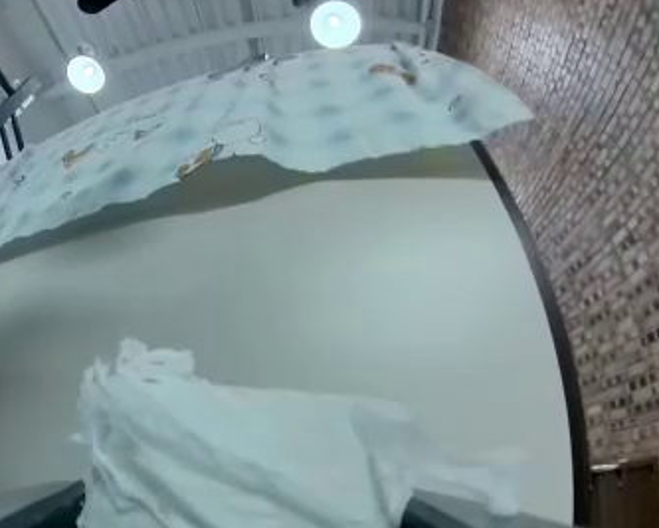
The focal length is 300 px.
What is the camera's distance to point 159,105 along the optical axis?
20.09 inches

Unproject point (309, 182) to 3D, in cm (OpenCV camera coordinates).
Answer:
(-1.9, -8.8, 33.4)

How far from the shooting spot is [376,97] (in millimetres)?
405

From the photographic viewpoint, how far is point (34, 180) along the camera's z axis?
419 millimetres

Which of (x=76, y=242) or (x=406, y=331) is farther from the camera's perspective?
(x=76, y=242)

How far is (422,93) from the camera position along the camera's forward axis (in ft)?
1.316

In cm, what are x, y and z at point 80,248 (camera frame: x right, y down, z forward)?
(-31.5, -3.8, 30.5)

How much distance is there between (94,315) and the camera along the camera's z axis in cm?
24.2

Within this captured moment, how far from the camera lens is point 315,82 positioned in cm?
47.3

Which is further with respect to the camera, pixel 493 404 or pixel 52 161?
pixel 52 161

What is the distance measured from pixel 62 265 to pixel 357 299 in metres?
0.364

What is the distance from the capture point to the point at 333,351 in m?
0.218

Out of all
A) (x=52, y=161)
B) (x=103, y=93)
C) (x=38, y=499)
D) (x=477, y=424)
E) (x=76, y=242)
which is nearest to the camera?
(x=38, y=499)

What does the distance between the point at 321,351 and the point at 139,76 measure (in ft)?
14.032

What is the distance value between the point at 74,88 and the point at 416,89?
429.4 cm

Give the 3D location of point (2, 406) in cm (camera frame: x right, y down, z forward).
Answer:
(-35.0, 13.9, 17.3)

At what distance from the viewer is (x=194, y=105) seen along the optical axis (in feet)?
1.540

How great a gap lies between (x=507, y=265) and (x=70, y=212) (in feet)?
1.666

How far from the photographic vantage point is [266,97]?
0.412 meters

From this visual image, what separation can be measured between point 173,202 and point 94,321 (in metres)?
0.171

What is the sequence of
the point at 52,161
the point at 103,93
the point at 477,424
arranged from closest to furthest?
the point at 477,424 → the point at 52,161 → the point at 103,93

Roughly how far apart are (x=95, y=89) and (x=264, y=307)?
424.5cm
